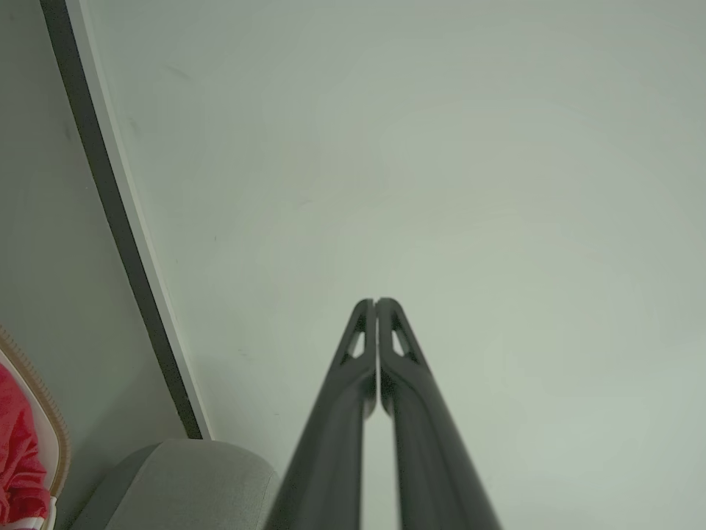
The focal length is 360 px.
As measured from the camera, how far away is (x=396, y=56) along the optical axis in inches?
21.42

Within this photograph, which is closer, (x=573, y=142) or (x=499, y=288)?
(x=573, y=142)

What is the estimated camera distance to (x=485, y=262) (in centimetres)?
68.4

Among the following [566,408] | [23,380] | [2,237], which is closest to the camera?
[23,380]

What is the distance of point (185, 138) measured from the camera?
2.037 ft

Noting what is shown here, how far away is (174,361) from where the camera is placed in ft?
2.767

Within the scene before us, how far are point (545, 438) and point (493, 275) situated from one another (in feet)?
1.728

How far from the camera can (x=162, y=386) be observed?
2.835 feet

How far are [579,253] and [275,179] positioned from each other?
58.2 centimetres

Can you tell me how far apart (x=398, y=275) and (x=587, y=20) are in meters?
0.497

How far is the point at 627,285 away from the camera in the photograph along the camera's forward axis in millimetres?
682

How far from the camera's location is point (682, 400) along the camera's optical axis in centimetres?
79.8

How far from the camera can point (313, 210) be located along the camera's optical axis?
66.1 centimetres

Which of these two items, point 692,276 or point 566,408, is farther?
point 566,408

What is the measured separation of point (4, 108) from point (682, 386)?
1392 mm

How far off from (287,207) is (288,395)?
481mm

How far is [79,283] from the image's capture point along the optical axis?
63.0 centimetres

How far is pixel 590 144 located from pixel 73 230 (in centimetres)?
88.1

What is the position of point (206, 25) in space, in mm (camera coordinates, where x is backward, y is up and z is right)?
(-544, 356, -217)

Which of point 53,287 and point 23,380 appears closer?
point 23,380

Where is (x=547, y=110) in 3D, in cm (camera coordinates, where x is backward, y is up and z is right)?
(-56.0, 24.6, 31.0)

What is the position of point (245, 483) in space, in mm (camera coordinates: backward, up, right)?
(-607, -381, -187)

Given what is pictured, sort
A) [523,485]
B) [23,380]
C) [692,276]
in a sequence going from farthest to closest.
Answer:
[523,485]
[692,276]
[23,380]
